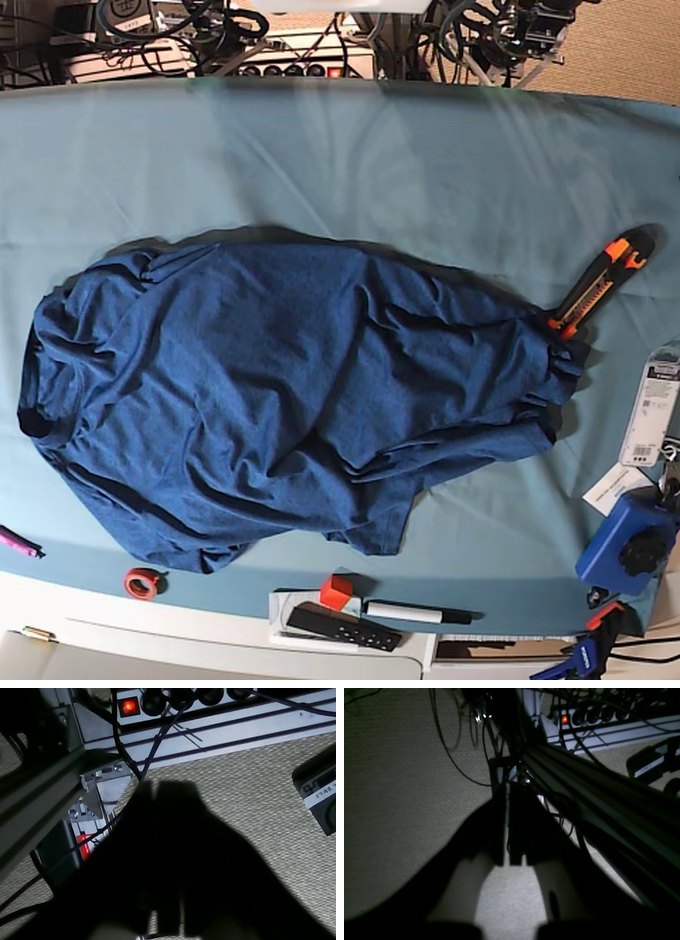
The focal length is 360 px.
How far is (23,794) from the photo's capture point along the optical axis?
0.364m

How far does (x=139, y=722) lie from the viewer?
56.0 centimetres

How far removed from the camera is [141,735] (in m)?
0.563

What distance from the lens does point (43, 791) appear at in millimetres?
407

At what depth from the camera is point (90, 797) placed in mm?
580

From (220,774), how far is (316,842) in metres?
0.245

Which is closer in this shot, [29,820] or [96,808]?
[29,820]

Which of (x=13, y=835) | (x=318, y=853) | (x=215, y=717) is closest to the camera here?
(x=13, y=835)

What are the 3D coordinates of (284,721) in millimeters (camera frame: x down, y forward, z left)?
(-135, 526, -171)

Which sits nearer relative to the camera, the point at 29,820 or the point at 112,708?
the point at 29,820

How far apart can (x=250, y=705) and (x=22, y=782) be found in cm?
33.5

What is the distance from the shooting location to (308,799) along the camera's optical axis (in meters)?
0.602

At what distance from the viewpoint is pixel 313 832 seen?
0.719 m

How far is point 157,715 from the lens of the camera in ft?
1.811

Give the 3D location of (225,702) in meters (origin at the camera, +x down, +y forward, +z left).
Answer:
(-0.164, 0.532, -0.085)

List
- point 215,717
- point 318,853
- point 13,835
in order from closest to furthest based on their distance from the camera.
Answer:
point 13,835, point 215,717, point 318,853

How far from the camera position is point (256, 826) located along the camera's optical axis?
730mm

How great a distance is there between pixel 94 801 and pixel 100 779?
0.125 ft

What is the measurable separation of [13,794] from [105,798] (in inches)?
10.19

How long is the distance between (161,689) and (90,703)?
11.7cm

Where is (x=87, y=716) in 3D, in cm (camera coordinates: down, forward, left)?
(-15.1, 56.5, 12.6)

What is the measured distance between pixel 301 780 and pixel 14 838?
468 millimetres
